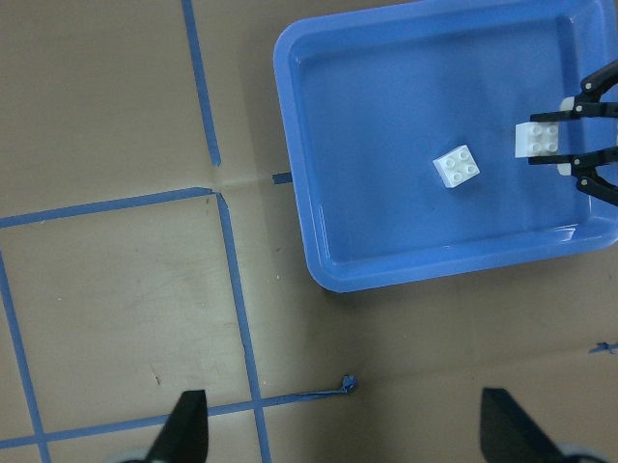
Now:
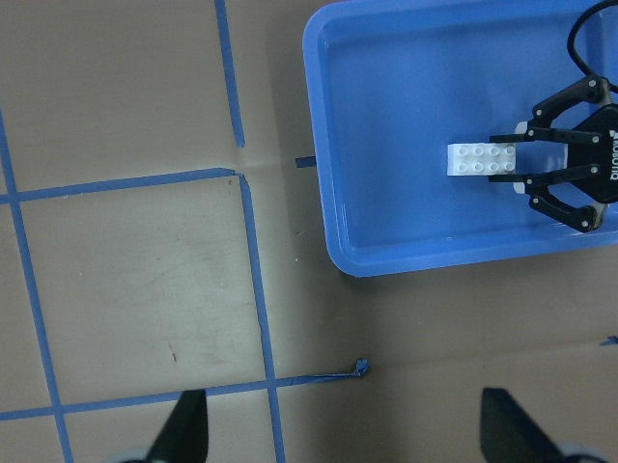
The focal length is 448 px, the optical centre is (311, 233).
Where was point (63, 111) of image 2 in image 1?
[36, 136]
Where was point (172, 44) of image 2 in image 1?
[144, 66]
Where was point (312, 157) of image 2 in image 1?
[288, 173]
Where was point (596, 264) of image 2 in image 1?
[582, 270]
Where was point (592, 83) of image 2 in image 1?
moved
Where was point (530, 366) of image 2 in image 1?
[520, 376]
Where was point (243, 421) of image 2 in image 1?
[230, 443]
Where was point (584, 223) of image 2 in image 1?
moved
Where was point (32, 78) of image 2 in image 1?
[4, 105]
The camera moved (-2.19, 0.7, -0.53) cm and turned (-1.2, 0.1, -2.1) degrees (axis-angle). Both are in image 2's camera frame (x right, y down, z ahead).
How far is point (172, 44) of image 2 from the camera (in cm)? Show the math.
Match in image 1: (144, 66)
Lens distortion: small
Without the rotation = (144, 66) rotated by (1.2, -0.1, 2.1) degrees = (148, 49)
Disparity in x = 148 − 172 = -24 px
Pixels from centre = 148 − 311 = -163 px
Depth = (focal length × move right − pixels from centre × move ahead) ÷ disparity = (448 × (-2.19) − (-163) × (-0.53)) ÷ (-24) = (-981.12 − 86.39) ÷ (-24) = -1067.51 ÷ (-24) = 44.5 cm
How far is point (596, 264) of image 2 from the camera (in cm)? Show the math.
Match in image 1: (582, 270)
Lens distortion: small
Without the rotation = (582, 270) rotated by (1.2, -0.1, 2.1) degrees = (579, 270)
Disparity in x = 579 − 596 = -17 px
Pixels from centre = 579 − 311 = 268 px
Depth = (focal length × move right − pixels from centre × move ahead) ÷ disparity = (448 × (-2.19) − 268 × (-0.53)) ÷ (-17) = (-981.12 − (-142.04)) ÷ (-17) = -839.08 ÷ (-17) = 49.4 cm
